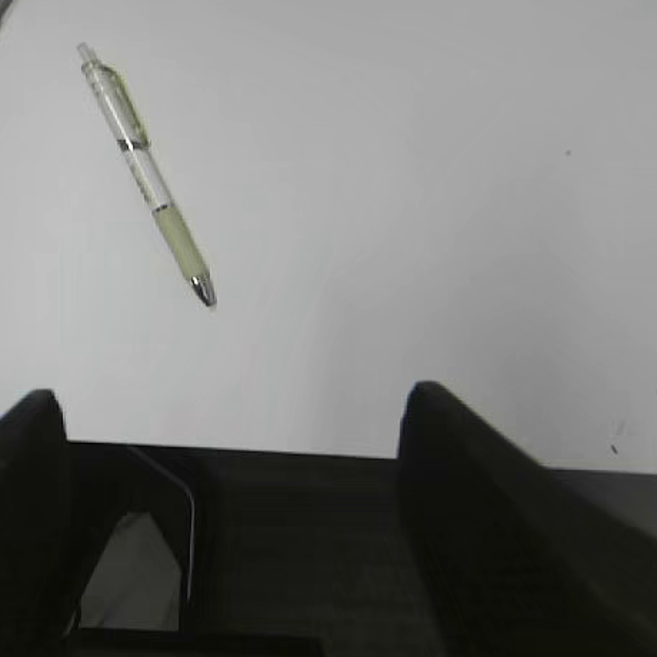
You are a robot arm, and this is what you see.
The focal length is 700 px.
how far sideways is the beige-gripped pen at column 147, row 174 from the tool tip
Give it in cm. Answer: 4.0 cm left
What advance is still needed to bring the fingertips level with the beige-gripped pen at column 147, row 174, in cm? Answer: About 23.9 cm
